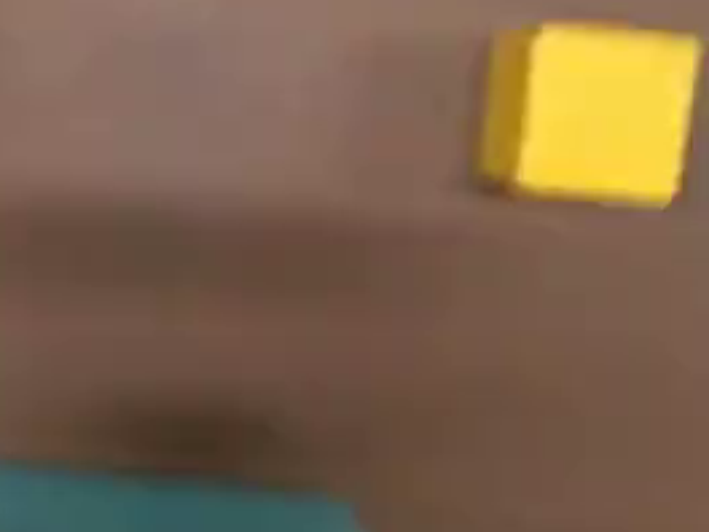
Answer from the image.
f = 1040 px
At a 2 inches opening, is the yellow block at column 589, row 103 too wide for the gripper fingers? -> yes
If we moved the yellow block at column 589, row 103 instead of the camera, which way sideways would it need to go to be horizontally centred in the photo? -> left
